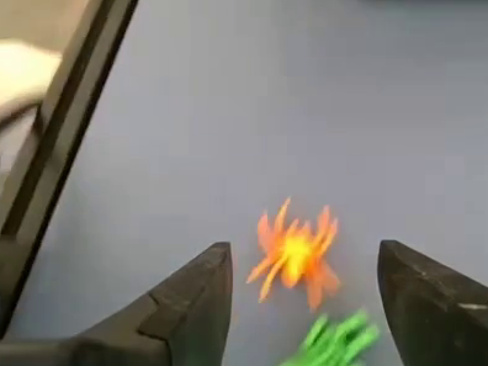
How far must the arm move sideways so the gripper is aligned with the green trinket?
7mm right, approximately.
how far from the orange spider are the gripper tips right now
Roughly 28mm.
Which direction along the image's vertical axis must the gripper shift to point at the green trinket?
Needs to go down.
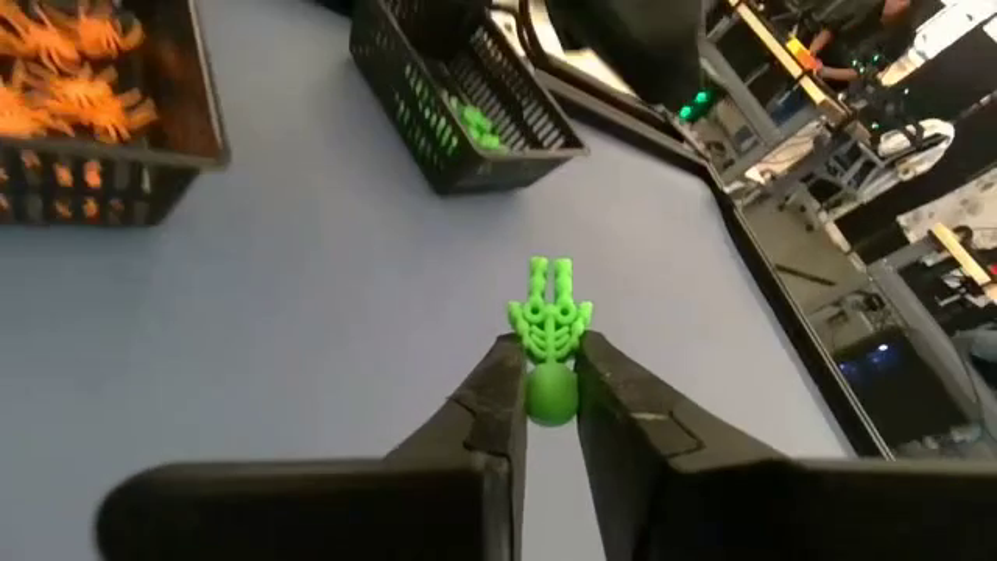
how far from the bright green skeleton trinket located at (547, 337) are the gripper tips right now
Roughly 7mm.
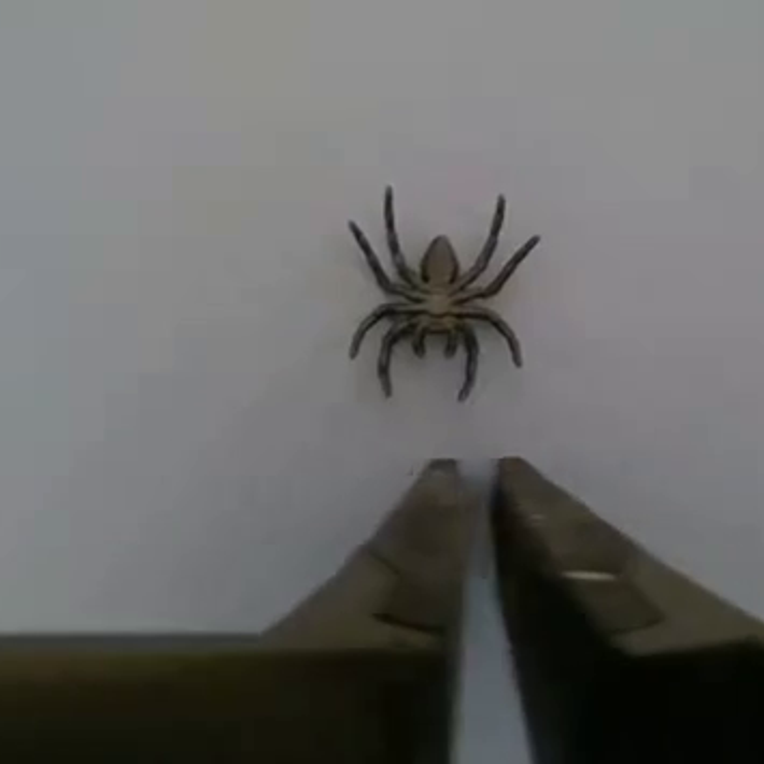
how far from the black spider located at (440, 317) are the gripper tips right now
Roughly 28mm.
